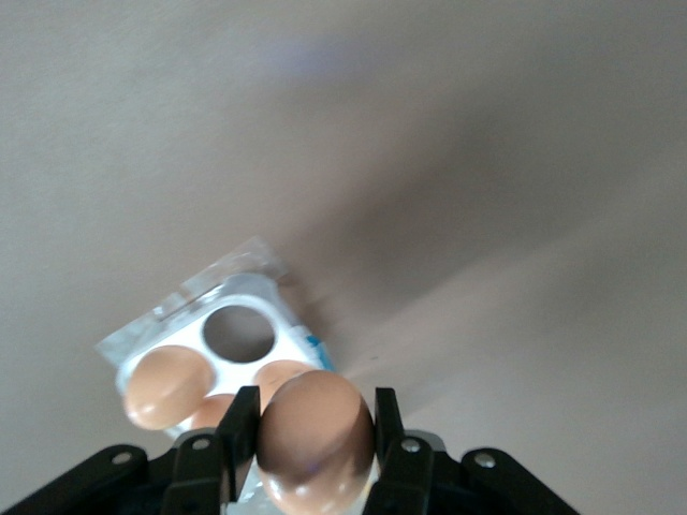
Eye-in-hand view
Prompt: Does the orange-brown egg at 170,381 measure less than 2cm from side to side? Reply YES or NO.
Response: NO

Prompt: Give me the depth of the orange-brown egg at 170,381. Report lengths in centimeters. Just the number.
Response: 21.3

